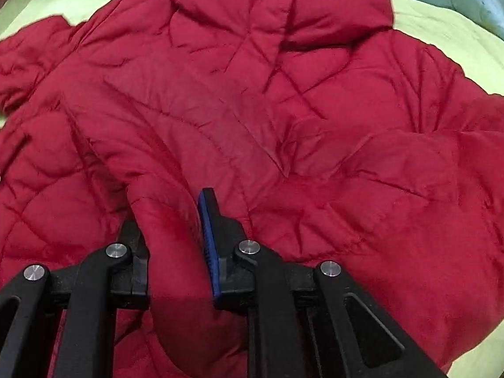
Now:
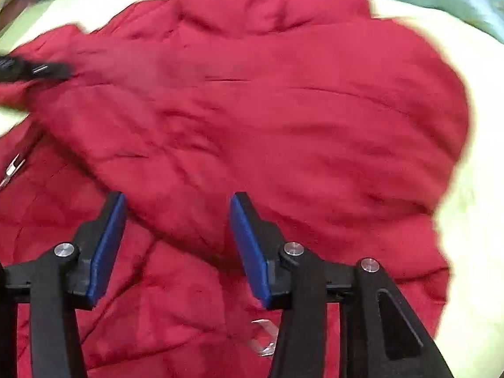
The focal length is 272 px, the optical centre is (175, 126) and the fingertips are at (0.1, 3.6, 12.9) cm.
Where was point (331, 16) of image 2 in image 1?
[349, 15]
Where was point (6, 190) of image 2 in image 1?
out of view
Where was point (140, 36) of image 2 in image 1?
[129, 31]
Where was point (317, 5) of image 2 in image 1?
[331, 0]
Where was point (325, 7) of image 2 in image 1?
[341, 4]
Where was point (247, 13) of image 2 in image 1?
[252, 6]
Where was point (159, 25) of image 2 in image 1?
[149, 19]
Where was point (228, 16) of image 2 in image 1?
[230, 9]
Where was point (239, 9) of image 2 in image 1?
[242, 1]
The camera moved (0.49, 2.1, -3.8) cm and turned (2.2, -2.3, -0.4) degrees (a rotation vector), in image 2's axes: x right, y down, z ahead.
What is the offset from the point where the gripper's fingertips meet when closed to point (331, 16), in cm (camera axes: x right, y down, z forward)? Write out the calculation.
In image 1: (349, 15)
Lens distortion: too large to triangulate
Depth by eye ≈ 24.0 cm
Right of the camera ≈ 16.9 cm
Down from the camera ≈ -11.9 cm
From the fingertips = (right, down, depth) − fingertips = (16.9, -11.9, 24.0) − (0.1, 3.6, 12.9) = (16.8, -15.5, 11.1) cm
Between the fingers? no
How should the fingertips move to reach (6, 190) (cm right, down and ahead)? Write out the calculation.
In image 1: out of view, so can't triangulate
Depth by eye ≈ 24.0 cm
Right of the camera ≈ -17.7 cm
Down from the camera ≈ 6.7 cm
From the fingertips = (right, down, depth) − fingertips = (-17.7, 6.7, 24.0) − (0.1, 3.6, 12.9) = (-17.8, 3.1, 11.1) cm
Between the fingers? no
